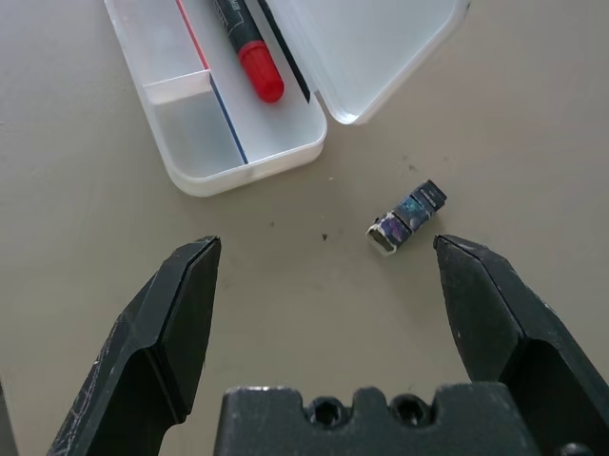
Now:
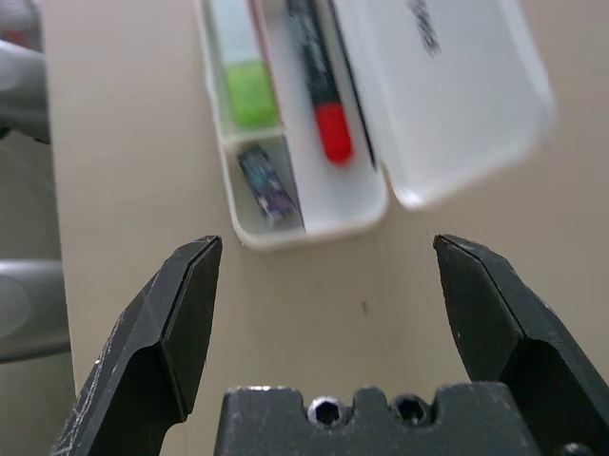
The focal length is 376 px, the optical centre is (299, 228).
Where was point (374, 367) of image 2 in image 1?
[341, 293]
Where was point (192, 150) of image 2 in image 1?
[111, 103]
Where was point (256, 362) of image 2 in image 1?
[216, 310]
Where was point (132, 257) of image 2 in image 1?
[54, 223]
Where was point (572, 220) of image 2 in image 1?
[494, 133]
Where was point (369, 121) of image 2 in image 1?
[296, 56]
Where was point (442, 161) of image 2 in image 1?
[375, 67]
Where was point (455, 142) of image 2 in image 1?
[384, 44]
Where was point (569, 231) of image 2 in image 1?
[493, 142]
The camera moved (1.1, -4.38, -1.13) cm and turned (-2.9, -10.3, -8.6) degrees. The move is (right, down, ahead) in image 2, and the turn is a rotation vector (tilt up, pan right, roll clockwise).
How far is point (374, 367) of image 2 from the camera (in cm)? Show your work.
In image 1: (341, 293)
Lens distortion: small
Without the rotation = (341, 293) rotated by (2.9, 10.3, 8.6) degrees = (402, 286)
Disparity in y = 286 − 367 = -81 px
Pixels from centre = 286 − 228 = 58 px
Depth = (focal length × move down − pixels from centre × move ahead) / disparity = (376 × (-4.38) − 58 × (-1.13)) / (-81) = (-1646.88 − (-65.54)) / (-81) = -1581.34 / (-81) = 19.5 cm
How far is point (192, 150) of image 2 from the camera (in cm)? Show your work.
In image 1: (111, 103)
Lens distortion: small
Without the rotation = (111, 103) rotated by (2.9, 10.3, 8.6) degrees = (207, 70)
Disparity in y = 70 − 150 = -80 px
Pixels from centre = 70 − 228 = -158 px
Depth = (focal length × move down − pixels from centre × move ahead) / disparity = (376 × (-4.38) − (-158) × (-1.13)) / (-80) = (-1646.88 − 178.54) / (-80) = -1825.42 / (-80) = 22.8 cm
